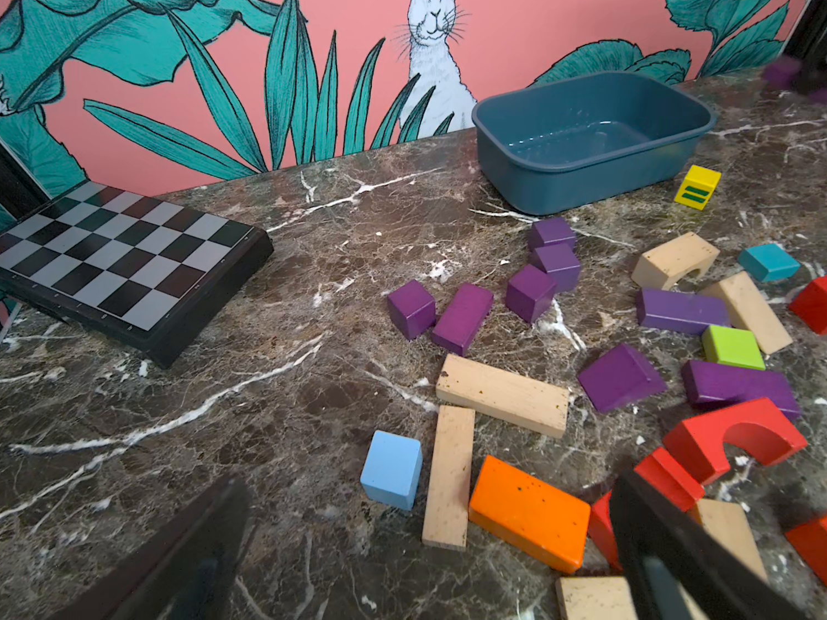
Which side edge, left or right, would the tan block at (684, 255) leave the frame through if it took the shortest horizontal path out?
right
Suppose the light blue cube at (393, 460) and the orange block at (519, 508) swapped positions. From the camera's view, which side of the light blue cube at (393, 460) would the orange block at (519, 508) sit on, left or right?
left
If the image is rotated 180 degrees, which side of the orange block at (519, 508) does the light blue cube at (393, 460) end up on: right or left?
right
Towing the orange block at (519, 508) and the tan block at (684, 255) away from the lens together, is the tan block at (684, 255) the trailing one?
no
